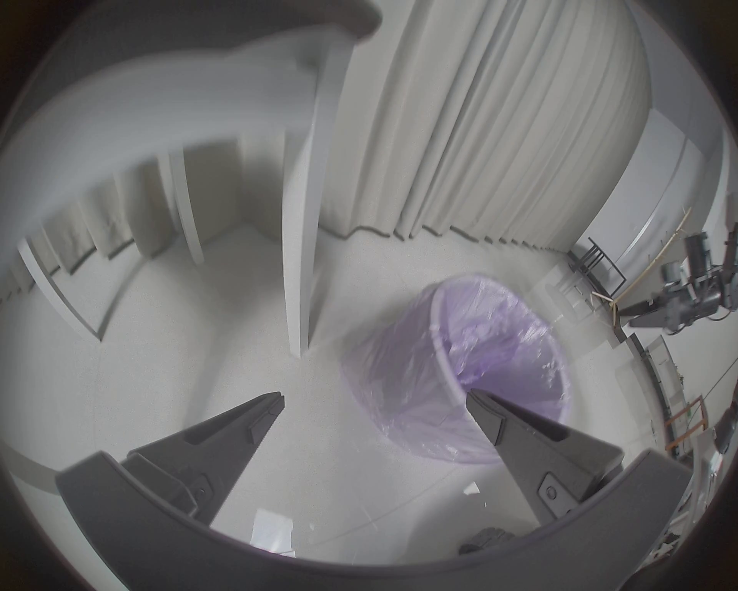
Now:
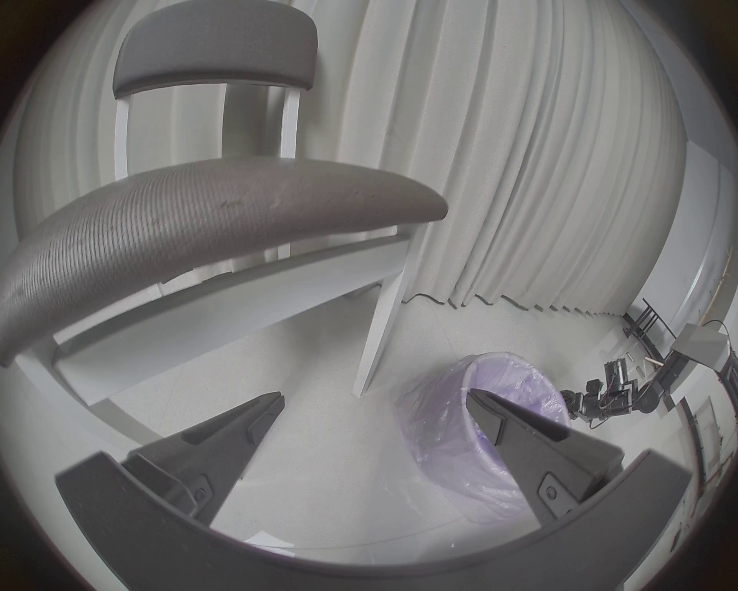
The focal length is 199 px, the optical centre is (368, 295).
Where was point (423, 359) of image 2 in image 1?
[371, 299]
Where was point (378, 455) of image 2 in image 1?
[335, 423]
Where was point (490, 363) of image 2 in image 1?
[459, 289]
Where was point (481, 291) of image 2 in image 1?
[429, 221]
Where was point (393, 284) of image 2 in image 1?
[301, 169]
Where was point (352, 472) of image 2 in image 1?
[309, 451]
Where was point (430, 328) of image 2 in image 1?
[376, 264]
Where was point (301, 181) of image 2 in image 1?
moved
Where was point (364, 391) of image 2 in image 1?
[305, 348]
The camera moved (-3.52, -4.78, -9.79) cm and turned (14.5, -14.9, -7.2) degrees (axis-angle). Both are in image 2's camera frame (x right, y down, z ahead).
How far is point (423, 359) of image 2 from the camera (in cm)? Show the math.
Match in image 1: (371, 299)
Lens distortion: small
Without the rotation = (371, 299) rotated by (-14.5, 14.9, 7.2) degrees = (422, 356)
Shift in y = 356 - 359 = -3 px, too small to triangulate
Depth by eye ≈ 57.8 cm
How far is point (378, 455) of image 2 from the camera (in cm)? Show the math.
Match in image 1: (335, 423)
Lens distortion: too large to triangulate
Depth by eye ≈ 34.6 cm
